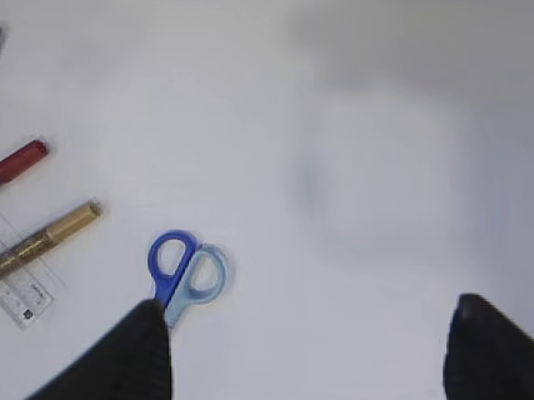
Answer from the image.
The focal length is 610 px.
If the goal is to get the blue scissors at (175, 290) farther from the photo's vertical midline, should I tap its left or right side?
Answer:
right
Suppose the camera faces due south. Is the gold glitter glue pen at (70, 224) on the east or west side of the blue scissors at (175, 290)?
Answer:
east
Pulling a blind down over this picture from the top, which disappears first: the blue scissors at (175, 290) or the gold glitter glue pen at (70, 224)?
Answer:
the gold glitter glue pen
